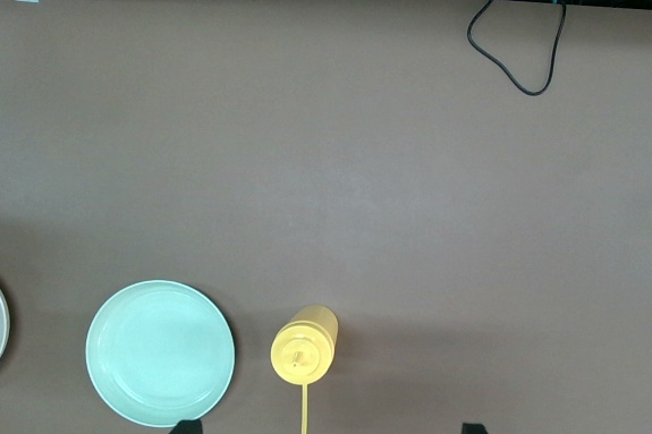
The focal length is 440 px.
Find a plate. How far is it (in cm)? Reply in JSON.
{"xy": [160, 345], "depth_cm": 59.6}
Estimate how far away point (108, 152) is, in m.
0.591
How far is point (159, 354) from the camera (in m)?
0.596
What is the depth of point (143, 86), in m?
0.587
